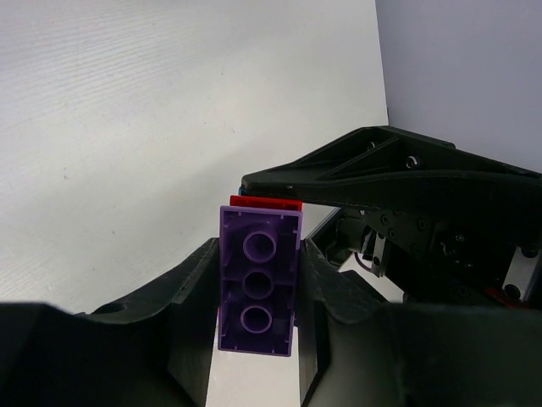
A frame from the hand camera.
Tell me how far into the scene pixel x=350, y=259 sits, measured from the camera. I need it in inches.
25.5
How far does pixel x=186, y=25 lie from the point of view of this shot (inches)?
13.5
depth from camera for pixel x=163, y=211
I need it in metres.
0.359
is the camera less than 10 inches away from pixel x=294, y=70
No.
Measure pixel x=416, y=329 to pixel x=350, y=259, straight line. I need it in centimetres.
63.7
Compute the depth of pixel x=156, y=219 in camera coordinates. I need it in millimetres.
354
